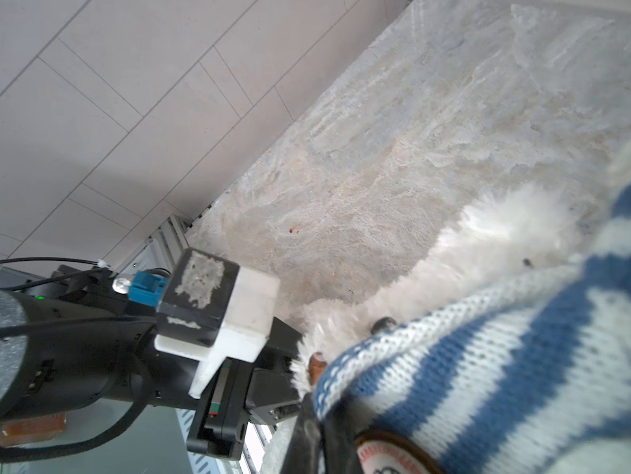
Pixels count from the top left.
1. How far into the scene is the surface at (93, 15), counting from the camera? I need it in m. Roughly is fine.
Roughly 0.40 m.
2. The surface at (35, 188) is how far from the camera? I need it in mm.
Roughly 459 mm from the viewpoint.
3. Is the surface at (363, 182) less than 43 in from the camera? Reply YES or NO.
YES.
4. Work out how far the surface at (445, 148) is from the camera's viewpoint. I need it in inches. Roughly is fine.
16 in.
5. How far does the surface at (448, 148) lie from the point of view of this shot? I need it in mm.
Somewhere near 412 mm.
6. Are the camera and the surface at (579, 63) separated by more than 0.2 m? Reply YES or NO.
YES.
